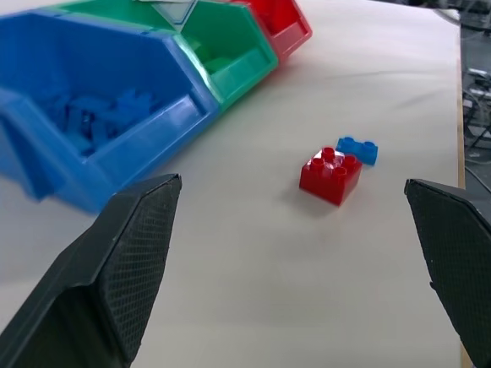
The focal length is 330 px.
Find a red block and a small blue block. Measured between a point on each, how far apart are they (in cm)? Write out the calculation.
Red block: pixel (331, 174), depth ≈ 21.5 cm
Small blue block: pixel (365, 152), depth ≈ 25.4 cm
Offset in the image plane ≈ 3.7 cm
Depth offset = 25.4 - 21.5 = 3.9 cm
Distance = √(offset in the image plane² + depth offset²) = √(3.7² + 3.9²) = 5.4 cm
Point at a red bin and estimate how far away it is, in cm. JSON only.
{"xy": [279, 15], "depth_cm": 43.6}
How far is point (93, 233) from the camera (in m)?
0.065
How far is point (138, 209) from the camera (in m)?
0.071
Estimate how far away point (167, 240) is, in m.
0.088
